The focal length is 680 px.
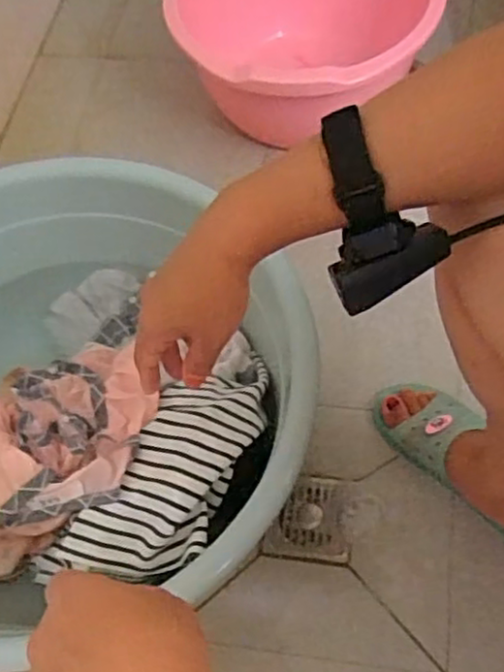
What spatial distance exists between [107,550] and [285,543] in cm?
22.1

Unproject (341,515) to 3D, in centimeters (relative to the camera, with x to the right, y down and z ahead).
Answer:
(10.4, 20.9, 77.4)

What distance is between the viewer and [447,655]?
0.679 meters

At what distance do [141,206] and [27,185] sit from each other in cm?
12.4

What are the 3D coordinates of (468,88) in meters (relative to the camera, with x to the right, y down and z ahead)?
(0.113, -0.127, 0.372)

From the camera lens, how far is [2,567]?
703 mm

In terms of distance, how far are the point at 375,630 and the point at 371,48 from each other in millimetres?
947

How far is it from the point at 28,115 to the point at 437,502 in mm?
845

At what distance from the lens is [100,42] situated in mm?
1290

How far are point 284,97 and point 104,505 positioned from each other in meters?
0.558

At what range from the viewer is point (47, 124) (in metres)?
1.124

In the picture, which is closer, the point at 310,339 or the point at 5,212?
the point at 310,339

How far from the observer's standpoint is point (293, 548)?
0.757 metres

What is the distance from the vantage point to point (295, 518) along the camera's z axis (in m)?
0.779

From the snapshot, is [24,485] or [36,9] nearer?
[24,485]

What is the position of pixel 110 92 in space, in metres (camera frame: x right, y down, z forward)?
(-0.222, -0.379, 1.153)

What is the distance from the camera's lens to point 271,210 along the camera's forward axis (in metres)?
0.400

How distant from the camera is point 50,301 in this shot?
2.860 ft

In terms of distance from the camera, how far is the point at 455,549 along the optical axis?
0.735m

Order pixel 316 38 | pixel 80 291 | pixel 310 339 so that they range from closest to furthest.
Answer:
pixel 310 339 < pixel 80 291 < pixel 316 38

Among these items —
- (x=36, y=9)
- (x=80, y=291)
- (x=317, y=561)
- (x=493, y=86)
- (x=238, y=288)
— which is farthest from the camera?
(x=36, y=9)

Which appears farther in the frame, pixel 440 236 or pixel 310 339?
pixel 310 339

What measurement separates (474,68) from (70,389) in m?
0.501
